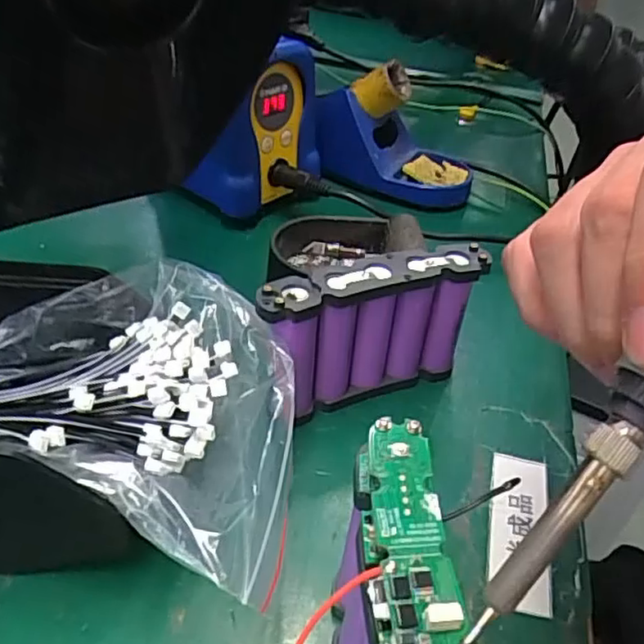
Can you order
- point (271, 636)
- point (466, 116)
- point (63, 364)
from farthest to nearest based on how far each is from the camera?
point (466, 116)
point (63, 364)
point (271, 636)

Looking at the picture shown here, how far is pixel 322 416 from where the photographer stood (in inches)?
12.56

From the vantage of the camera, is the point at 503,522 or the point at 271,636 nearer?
the point at 271,636

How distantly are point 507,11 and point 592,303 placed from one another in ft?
1.493

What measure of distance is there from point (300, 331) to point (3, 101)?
0.149m

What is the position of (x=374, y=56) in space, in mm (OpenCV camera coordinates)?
(69, -342, 808)

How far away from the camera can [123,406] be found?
0.236 metres

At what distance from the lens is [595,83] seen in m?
0.528

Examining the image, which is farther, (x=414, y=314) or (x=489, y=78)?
(x=489, y=78)

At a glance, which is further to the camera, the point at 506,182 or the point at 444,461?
the point at 506,182

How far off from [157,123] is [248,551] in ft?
0.738

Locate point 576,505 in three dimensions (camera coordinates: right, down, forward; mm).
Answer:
(58, 42, 139)

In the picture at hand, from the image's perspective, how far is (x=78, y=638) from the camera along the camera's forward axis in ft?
0.748

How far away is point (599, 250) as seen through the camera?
0.484 feet

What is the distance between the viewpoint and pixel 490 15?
0.513 metres

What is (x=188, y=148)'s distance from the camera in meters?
0.341

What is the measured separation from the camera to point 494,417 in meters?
0.328

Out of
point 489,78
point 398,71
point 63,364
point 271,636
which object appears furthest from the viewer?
point 489,78

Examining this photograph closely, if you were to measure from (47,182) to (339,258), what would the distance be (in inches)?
7.57

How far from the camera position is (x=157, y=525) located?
20.2 cm

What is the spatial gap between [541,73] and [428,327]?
341mm

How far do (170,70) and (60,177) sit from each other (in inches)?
2.90

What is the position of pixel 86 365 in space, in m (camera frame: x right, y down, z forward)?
(-0.097, 0.018, 0.266)
